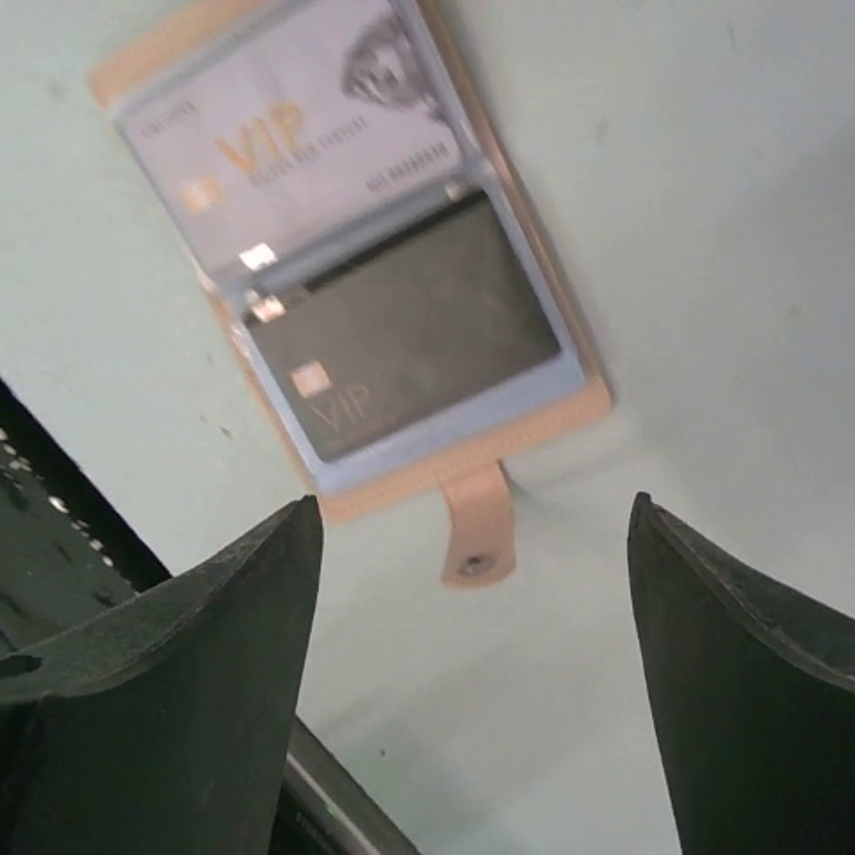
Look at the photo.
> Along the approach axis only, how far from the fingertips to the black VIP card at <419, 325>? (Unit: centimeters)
About 8.8 cm.
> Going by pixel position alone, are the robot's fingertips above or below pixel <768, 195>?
Below.
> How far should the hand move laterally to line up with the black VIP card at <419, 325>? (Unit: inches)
Left 0.6 in.
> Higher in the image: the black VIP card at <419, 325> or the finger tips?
The black VIP card at <419, 325>.
